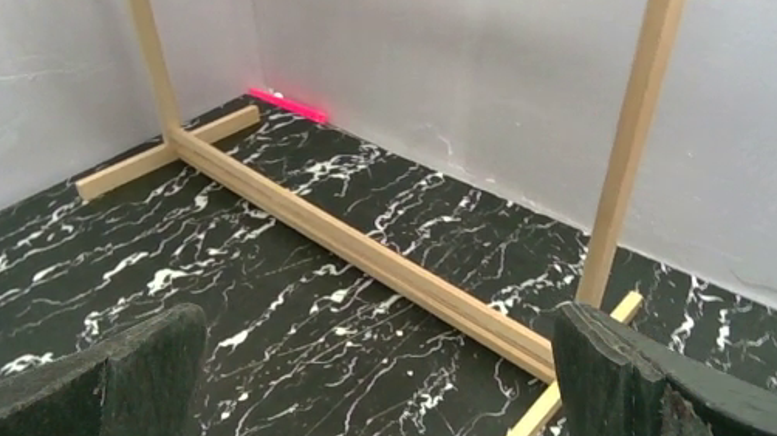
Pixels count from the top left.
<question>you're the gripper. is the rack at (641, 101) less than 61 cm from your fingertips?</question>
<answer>Yep.</answer>
